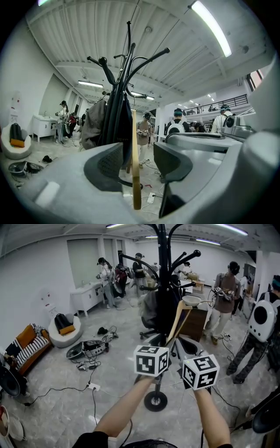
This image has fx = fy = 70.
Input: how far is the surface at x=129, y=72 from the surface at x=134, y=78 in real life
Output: 6.9 ft
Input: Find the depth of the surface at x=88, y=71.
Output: 6.4 ft
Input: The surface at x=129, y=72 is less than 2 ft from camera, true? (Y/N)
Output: Y
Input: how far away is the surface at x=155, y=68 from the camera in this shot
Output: 6.1 ft
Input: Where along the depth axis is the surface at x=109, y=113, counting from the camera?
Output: 0.8 ft
